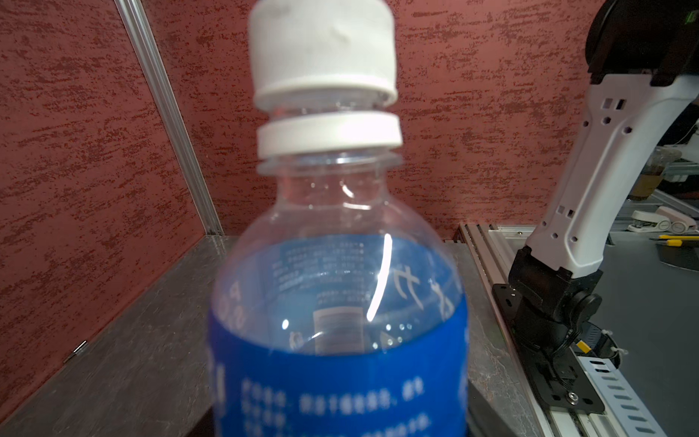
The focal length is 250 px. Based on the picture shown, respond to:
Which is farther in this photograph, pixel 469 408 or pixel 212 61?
pixel 212 61

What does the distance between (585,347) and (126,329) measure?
779mm

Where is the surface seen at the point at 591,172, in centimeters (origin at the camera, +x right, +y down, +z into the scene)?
(24.2, -4.3, 25.3)

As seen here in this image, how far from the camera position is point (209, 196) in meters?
0.750

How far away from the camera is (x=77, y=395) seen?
379mm

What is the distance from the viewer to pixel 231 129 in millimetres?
648

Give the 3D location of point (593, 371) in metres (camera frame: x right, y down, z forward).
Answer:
(0.340, 0.200, 0.354)

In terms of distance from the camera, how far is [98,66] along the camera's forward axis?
0.491 metres

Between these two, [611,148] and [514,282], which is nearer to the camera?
[611,148]

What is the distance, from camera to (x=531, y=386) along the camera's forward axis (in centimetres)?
34.7

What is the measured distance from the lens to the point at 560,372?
340 mm

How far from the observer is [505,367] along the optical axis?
1.215 ft

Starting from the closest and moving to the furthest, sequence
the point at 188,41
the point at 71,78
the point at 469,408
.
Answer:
1. the point at 469,408
2. the point at 71,78
3. the point at 188,41

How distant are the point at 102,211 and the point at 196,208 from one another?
0.246 metres

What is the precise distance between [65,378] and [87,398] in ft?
0.231

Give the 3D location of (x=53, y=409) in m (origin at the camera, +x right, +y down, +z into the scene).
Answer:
(-0.427, 0.259, 0.364)

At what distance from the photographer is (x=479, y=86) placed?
52.6 centimetres

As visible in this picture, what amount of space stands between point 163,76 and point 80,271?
1.425 ft

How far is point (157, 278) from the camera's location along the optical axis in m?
0.621

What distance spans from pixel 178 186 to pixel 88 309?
12.45 inches

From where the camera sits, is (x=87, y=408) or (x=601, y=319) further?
(x=601, y=319)

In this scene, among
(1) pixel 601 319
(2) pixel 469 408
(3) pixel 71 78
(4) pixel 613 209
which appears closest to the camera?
(2) pixel 469 408

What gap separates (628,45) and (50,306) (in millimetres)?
822
